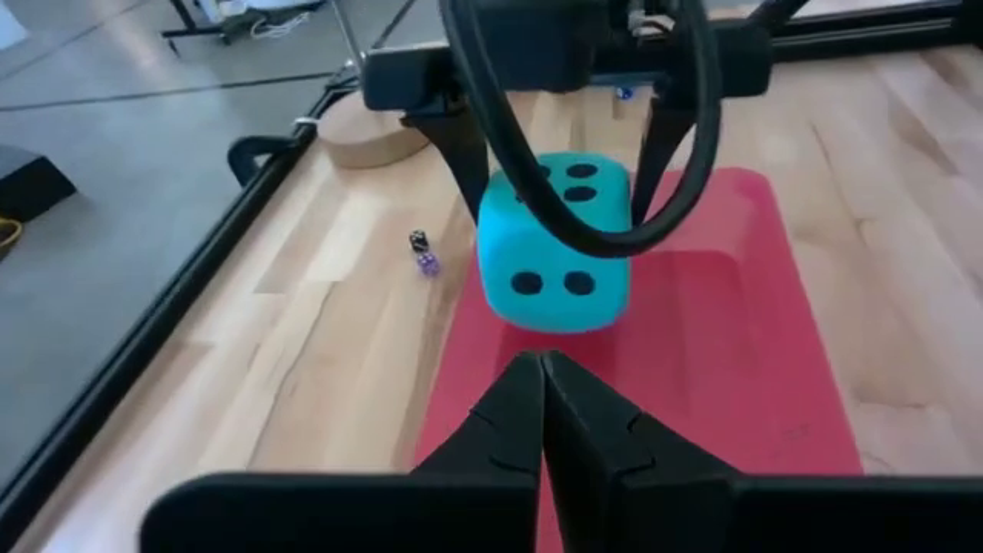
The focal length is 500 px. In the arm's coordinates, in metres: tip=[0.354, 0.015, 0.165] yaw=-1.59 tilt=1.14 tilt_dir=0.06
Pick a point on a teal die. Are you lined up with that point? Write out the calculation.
Teal die: pixel (555, 289)
Where the gripper would land if lowered straight down: below the image
Gap right in the image ≈ 0.004 m
Gap up in the image ≈ 0.118 m
Image right, in the arm's axes = (cos(yaw), sin(yaw)) = (cos(-1.59), sin(-1.59)) = (-0.019, -1.000)
Image up, in the arm's axes = (-sin(yaw), cos(yaw)) = (1.000, -0.019)
Move = gap right · image right + gap up · image up = 0.004 · (-0.019, -1.000) + 0.118 · (1.000, -0.019) = (0.118, -0.006) m
New position = tip + move = (0.354, 0.015) + (0.118, -0.006) = (0.472, 0.009) m
Distance to move = √(0.118² + (-0.006)²) = 0.118 m
Lined up (within 0.02 m)? 0.118 ≥ 0.02, so no
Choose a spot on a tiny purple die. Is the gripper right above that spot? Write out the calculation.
Tiny purple die: pixel (427, 263)
Where the gripper would land if lowered straight down: below the image
Gap right in the image ≈ -0.096 m
Gap up in the image ≈ 0.232 m
Image right, in the arm's axes = (cos(yaw), sin(yaw)) = (cos(-1.59), sin(-1.59)) = (-0.019, -1.000)
Image up, in the arm's axes = (-sin(yaw), cos(yaw)) = (1.000, -0.019)
Move = gap right · image right + gap up · image up = -0.096 · (-0.019, -1.000) + 0.232 · (1.000, -0.019) = (0.234, 0.092) m
New position = tip + move = (0.354, 0.015) + (0.234, 0.092) = (0.588, 0.107) m
Distance to move = √(0.234² + 0.092²) = 0.251 m
Lined up (within 0.02 m)? 0.251 ≥ 0.02, so no
